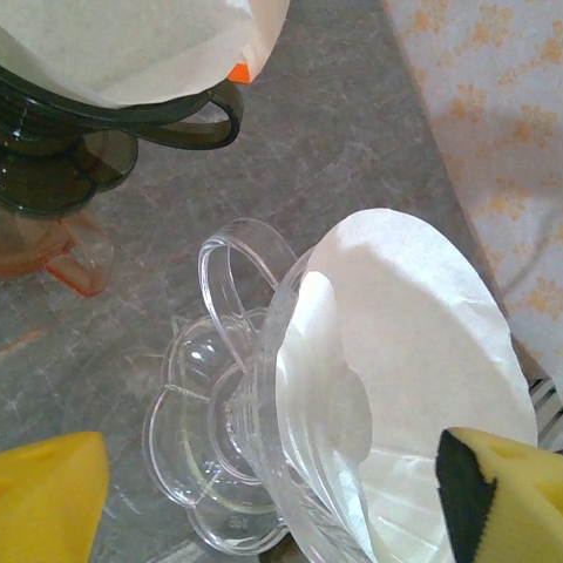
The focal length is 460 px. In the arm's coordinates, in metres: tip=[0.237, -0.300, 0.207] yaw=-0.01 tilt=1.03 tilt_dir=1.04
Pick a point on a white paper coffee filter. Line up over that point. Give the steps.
White paper coffee filter: at (412, 352)
Going straight down, the gripper lands at: (35, 462)
Offset right in the image: about 0.080 m
Offset up in the image: about 0.036 m
Image right, in the arm's axes = (cos(yaw), sin(yaw)) = (cos(-0.01), sin(-0.01)) = (1.000, -0.010)
Image up, in the arm's axes = (-sin(yaw), cos(yaw)) = (0.010, 1.000)
Move = offset right * image right + offset up * image up = 0.080 * (1.000, -0.010) + 0.036 * (0.010, 1.000) = (0.080, 0.035) m
New position = tip + move = (0.237, -0.300) + (0.080, 0.035) = (0.317, -0.265) m
Distance to move = sqrt(0.080^2 + 0.035^2) = 0.087 m
Lined up before the move (within 0.02 m)? 0.087 >= 0.02, so no
